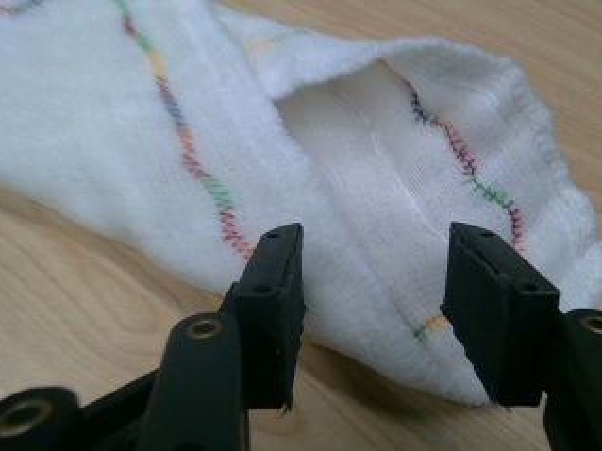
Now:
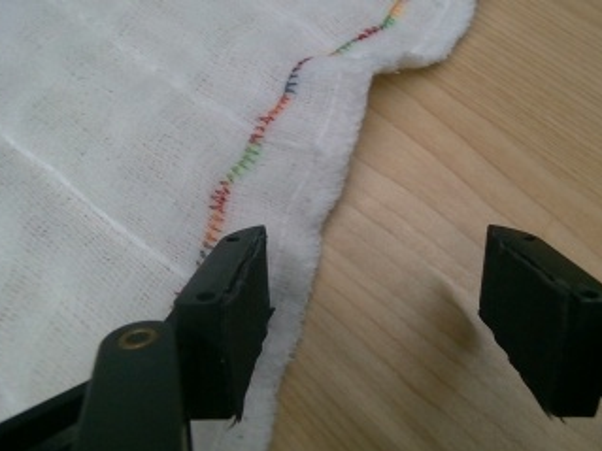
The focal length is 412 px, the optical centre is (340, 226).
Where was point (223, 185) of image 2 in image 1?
moved
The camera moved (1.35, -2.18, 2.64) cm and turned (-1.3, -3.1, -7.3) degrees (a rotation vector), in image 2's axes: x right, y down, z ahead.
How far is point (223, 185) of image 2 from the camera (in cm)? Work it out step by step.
Match in image 1: it moved, so can't triangulate
Estimated depth: about 12.4 cm
